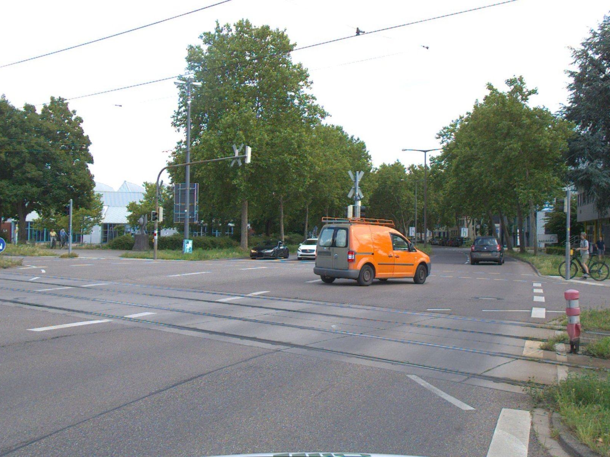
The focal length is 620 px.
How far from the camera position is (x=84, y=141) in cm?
5580

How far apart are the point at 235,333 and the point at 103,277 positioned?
12.3 metres

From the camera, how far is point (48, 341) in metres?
8.20

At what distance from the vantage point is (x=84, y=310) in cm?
1190

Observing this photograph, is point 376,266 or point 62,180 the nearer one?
point 376,266

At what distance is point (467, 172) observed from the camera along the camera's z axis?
191 ft

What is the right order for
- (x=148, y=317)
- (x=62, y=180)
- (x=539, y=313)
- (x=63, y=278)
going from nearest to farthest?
(x=148, y=317) → (x=539, y=313) → (x=63, y=278) → (x=62, y=180)

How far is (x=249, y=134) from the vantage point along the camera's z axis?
4740cm

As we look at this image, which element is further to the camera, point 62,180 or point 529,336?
point 62,180

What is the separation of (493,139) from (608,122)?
8877 mm

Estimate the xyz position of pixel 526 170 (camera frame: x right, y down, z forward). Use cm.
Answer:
(1609, -406, 4517)

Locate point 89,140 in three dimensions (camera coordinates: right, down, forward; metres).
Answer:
(-19.87, -7.76, 56.19)

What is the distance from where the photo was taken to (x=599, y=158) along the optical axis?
4497 cm

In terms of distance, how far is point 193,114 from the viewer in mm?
51730

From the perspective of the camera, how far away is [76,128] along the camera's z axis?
5632 centimetres

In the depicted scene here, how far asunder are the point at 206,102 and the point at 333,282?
31.5m

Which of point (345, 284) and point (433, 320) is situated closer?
point (433, 320)

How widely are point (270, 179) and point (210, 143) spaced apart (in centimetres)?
738

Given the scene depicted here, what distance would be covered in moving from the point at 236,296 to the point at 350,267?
414 centimetres

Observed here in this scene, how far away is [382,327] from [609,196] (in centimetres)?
3990

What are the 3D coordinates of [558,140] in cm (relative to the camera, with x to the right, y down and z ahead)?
(1700, -566, 4173)

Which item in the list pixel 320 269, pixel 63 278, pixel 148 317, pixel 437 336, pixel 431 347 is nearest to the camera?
pixel 431 347

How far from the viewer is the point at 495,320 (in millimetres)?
11767
